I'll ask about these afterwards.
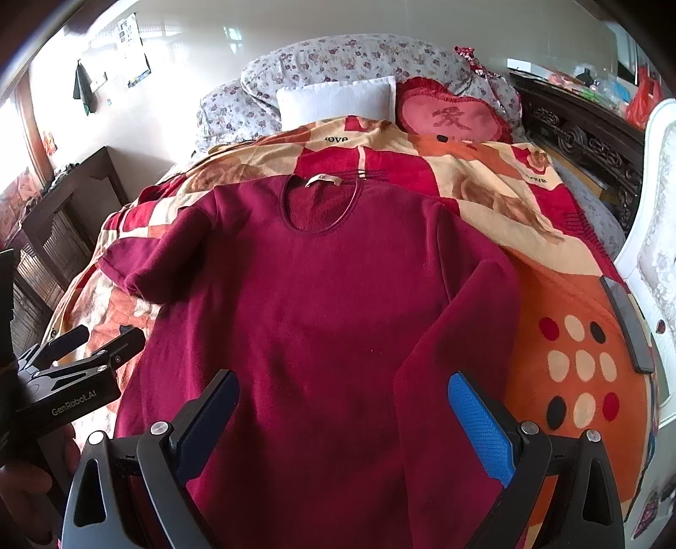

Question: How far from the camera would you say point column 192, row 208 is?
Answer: 28.5 centimetres

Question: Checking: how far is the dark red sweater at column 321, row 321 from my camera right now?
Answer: 24.1 centimetres

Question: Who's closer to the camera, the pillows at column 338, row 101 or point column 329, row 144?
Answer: point column 329, row 144

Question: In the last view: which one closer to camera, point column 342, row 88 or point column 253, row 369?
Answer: point column 253, row 369

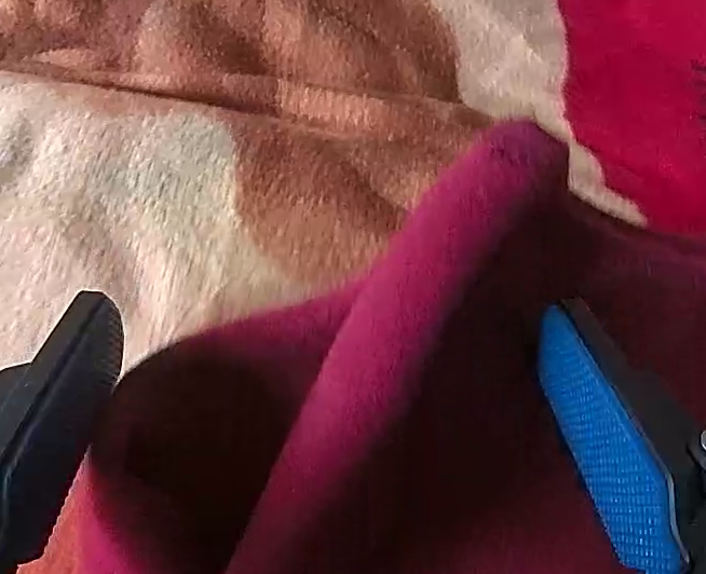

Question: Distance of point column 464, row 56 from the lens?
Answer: 22.7 centimetres

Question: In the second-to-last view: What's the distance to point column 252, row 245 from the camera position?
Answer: 30.8 centimetres

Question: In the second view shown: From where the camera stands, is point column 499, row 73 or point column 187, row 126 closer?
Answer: point column 187, row 126

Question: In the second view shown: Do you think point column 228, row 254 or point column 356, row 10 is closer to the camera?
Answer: point column 228, row 254

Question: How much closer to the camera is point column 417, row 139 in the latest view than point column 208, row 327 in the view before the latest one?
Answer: 6.3 centimetres

